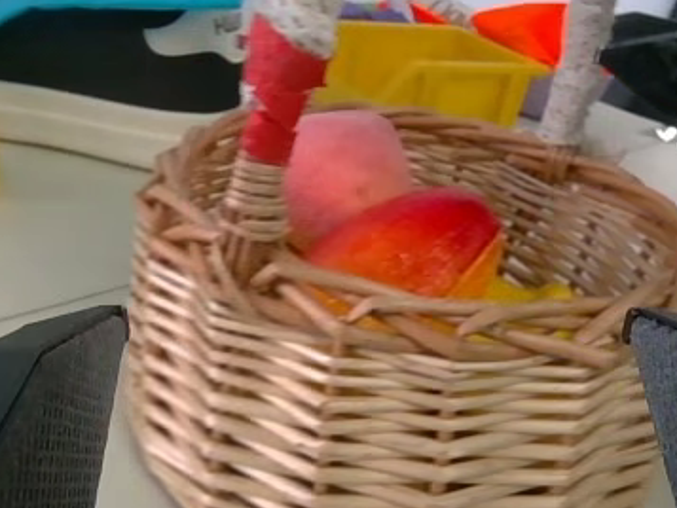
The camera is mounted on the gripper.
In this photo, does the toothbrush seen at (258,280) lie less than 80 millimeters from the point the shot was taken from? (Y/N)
I don't see the toothbrush anywhere in the frame.

What depth would a depth sensor at the camera report for the wicker basket seen at (406,412)?
Approx. 183 millimeters.

